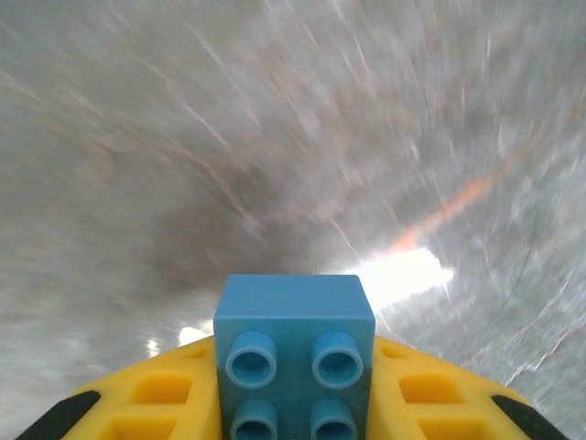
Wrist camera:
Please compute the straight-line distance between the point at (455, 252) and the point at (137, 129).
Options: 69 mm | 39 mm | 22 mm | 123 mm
123 mm
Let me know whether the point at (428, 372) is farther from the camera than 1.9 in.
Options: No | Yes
Yes
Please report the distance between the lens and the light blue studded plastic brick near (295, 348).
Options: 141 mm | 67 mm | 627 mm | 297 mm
67 mm
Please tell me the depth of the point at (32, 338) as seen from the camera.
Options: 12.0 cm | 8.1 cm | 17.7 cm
12.0 cm
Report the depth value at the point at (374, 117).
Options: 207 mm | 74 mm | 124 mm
124 mm
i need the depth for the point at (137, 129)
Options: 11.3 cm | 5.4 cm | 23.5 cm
11.3 cm
